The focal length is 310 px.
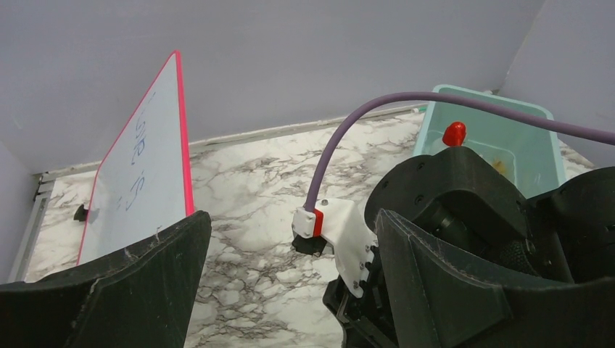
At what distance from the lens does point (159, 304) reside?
96 millimetres

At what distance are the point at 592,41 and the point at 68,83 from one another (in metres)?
1.054

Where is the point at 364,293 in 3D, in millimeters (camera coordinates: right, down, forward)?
(41, 89, 240)

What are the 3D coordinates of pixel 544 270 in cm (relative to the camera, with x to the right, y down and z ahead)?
(12.0, 4.7, 15.9)

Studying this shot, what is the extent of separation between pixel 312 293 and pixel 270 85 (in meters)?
0.432

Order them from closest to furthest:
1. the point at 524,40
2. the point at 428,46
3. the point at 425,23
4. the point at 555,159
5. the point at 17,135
the point at 555,159 < the point at 17,135 < the point at 425,23 < the point at 428,46 < the point at 524,40

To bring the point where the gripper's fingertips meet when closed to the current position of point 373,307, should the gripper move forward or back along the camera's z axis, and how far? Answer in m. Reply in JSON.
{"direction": "forward", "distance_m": 0.090}

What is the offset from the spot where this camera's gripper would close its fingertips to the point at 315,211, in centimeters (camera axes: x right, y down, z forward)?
(1.1, 0.7, 8.8)

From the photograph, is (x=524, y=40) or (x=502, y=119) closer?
(x=502, y=119)

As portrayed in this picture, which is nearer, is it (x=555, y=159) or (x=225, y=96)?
(x=555, y=159)

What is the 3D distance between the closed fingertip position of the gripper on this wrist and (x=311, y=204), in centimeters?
9.0

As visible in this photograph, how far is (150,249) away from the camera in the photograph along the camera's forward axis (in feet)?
0.308

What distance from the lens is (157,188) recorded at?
33.1cm

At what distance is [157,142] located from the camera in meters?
0.388

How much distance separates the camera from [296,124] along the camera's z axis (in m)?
0.761

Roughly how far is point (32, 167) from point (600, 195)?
2.779 feet

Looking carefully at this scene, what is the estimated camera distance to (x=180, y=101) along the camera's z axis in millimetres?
386

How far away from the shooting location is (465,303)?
0.069 m

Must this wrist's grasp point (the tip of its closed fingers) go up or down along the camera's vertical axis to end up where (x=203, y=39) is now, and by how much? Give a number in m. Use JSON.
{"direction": "up", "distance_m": 0.268}

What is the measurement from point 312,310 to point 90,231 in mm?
366

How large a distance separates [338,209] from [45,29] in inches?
21.63

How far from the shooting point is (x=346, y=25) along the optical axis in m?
0.630

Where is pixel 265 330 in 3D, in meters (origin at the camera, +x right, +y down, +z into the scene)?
(-0.061, 0.211, 0.429)

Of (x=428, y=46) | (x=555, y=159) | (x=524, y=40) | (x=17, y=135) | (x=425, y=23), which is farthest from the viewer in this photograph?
(x=524, y=40)

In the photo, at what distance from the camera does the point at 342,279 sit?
254 mm

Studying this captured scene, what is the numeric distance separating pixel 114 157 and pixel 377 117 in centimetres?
58.0

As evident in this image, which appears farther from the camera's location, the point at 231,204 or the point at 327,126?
the point at 327,126
